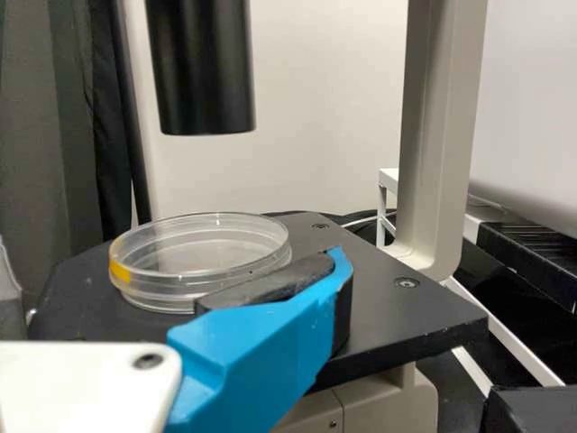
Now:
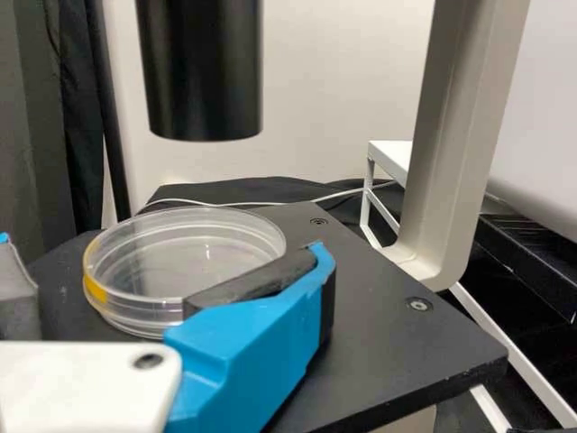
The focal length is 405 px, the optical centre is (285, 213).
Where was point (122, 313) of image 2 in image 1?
[136, 288]
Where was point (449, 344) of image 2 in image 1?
[431, 311]
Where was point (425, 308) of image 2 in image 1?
[412, 285]
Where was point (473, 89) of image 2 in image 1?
[445, 90]
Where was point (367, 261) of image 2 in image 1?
[362, 252]
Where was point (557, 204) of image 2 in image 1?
[550, 202]
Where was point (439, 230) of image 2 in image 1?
[429, 223]
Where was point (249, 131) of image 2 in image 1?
[242, 125]
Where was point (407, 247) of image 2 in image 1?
[404, 244]
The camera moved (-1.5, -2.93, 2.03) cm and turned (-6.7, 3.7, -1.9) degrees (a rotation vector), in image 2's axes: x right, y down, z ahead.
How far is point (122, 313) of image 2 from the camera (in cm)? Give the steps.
In image 1: (136, 288)
Lens distortion: small
Without the rotation = (136, 288) rotated by (6.7, -3.7, 1.9) degrees = (106, 236)
Disparity in y = 236 - 313 = -77 px
Pixels from centre = 236 - 213 = 23 px
Depth = (focal length * move down - pixels from centre * move ahead) / disparity = (405 * (-2.93) - 23 * 2.03) / (-77) = (-1186.65 - 46.69) / (-77) = -1233.34 / (-77) = 16.0 cm
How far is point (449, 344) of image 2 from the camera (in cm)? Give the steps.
In image 1: (431, 311)
Lens distortion: small
Without the rotation = (431, 311) rotated by (6.7, -3.7, 1.9) degrees = (397, 265)
Disparity in y = 265 - 344 = -79 px
Pixels from centre = 265 - 213 = 52 px
Depth = (focal length * move down - pixels from centre * move ahead) / disparity = (405 * (-2.93) - 52 * 2.03) / (-79) = (-1186.65 - 105.56) / (-79) = -1292.21 / (-79) = 16.4 cm
